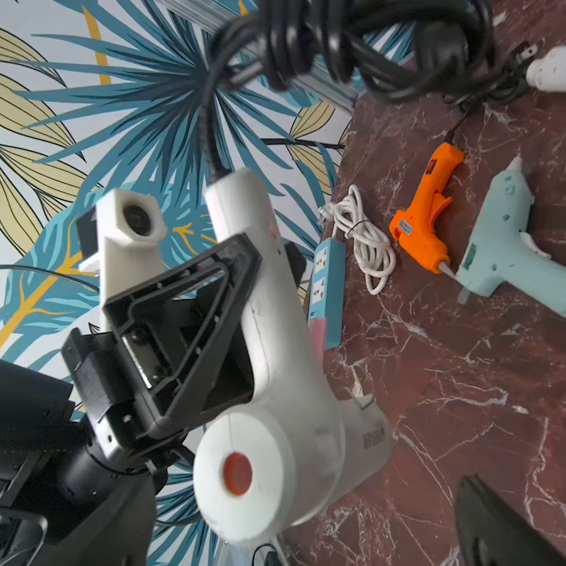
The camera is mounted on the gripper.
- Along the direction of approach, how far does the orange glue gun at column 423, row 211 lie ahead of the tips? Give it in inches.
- 12.5 inches
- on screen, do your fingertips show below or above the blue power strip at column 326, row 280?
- Below
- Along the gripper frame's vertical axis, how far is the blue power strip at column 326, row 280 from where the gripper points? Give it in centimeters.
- 11.7 centimeters down
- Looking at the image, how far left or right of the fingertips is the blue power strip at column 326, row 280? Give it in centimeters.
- 3.4 centimeters right
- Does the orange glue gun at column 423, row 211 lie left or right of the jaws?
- Right
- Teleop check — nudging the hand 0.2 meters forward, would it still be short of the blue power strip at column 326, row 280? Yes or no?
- Yes
